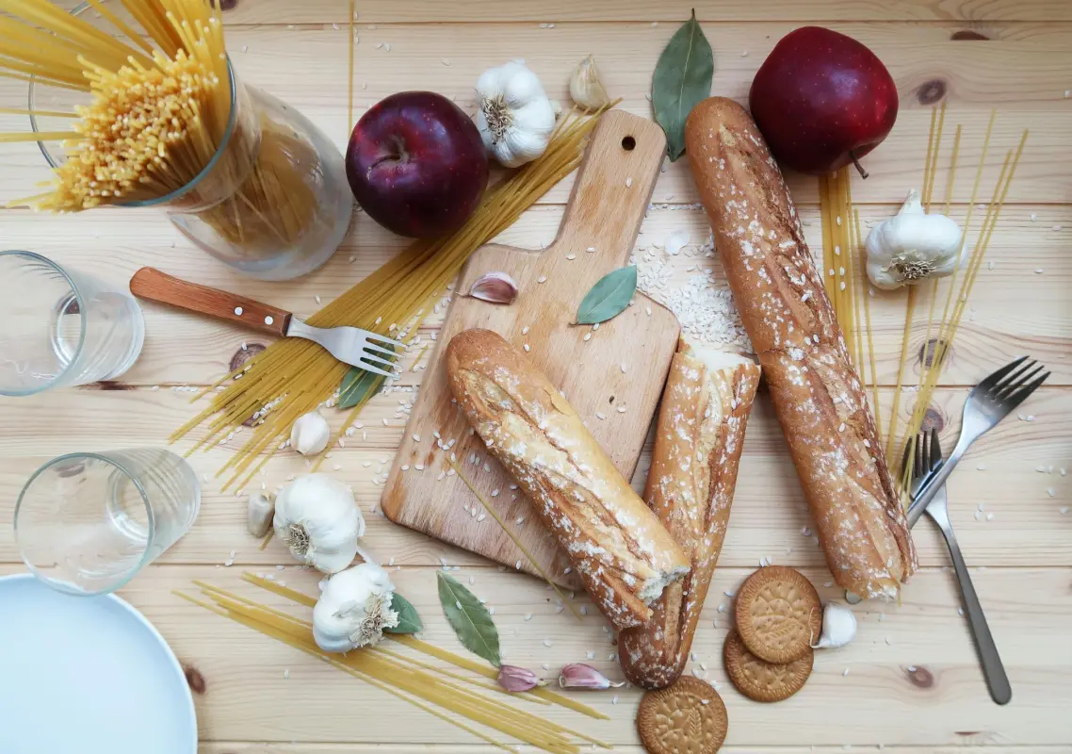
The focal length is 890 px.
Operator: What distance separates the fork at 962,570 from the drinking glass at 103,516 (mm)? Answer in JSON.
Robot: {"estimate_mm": 437}
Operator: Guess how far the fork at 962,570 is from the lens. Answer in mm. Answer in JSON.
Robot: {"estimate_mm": 458}
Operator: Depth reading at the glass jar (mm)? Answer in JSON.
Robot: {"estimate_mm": 393}
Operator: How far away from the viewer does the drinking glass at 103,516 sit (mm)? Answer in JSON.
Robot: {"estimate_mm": 443}
